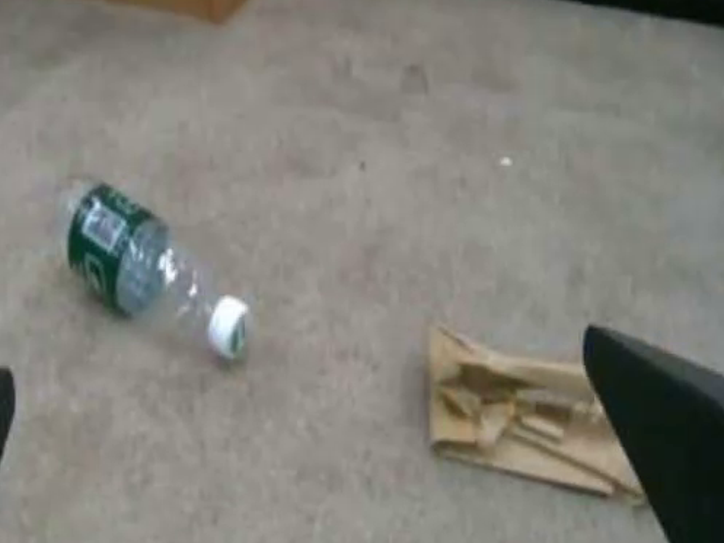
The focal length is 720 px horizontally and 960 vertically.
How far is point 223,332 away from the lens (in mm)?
495

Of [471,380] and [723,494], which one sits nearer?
[723,494]

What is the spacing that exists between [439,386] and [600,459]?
0.336 feet

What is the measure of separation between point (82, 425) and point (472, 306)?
31.7cm

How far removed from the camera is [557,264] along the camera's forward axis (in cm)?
66.6

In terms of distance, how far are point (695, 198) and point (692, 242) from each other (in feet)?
0.25

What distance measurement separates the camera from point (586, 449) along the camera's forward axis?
0.47 metres

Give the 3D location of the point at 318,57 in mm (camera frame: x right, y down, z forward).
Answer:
(-61, -210, 950)

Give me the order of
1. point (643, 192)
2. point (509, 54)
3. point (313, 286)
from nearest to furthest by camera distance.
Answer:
point (313, 286)
point (643, 192)
point (509, 54)

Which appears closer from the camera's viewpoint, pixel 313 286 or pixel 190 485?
pixel 190 485

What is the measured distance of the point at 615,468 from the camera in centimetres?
47.4

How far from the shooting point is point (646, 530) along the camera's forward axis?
46.7 cm

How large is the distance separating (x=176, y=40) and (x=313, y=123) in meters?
0.26

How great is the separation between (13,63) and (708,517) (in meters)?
0.90

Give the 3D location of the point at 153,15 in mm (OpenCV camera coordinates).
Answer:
(-297, -275, 998)

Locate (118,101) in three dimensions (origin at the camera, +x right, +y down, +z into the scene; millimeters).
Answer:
(-281, -148, 801)

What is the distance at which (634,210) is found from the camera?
2.463 ft

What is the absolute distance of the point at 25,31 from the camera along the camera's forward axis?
91.8 centimetres

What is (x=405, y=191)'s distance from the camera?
0.73 m

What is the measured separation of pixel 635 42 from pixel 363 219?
0.60 metres

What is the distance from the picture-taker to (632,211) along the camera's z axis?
75.1 cm

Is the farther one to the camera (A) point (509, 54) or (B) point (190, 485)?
(A) point (509, 54)

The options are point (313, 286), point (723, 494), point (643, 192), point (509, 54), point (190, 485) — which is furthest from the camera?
point (509, 54)
